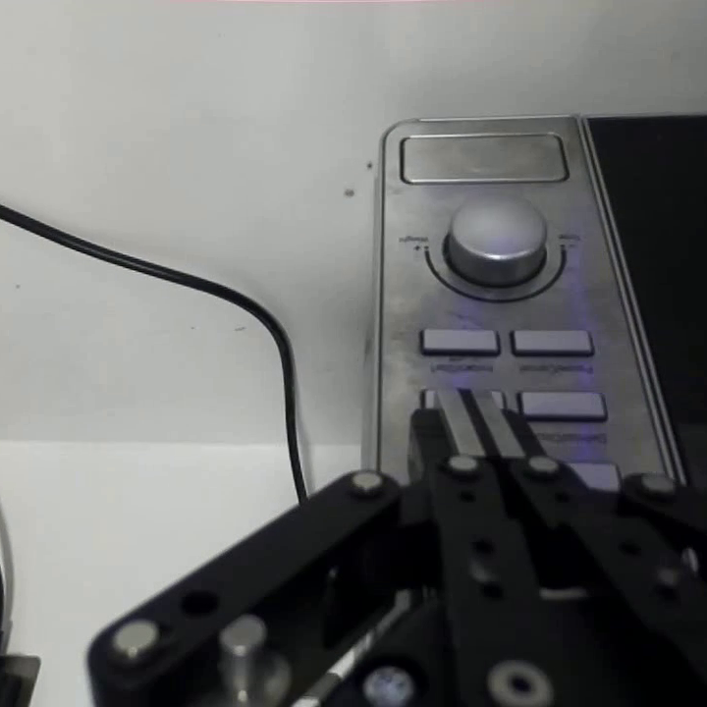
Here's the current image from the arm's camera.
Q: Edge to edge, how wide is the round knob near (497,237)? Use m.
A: roughly 0.030 m
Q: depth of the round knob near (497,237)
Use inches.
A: That's 8.3 in.
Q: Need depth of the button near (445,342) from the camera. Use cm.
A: That's 20.0 cm.
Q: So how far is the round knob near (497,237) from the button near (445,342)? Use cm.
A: The distance is about 3.9 cm.
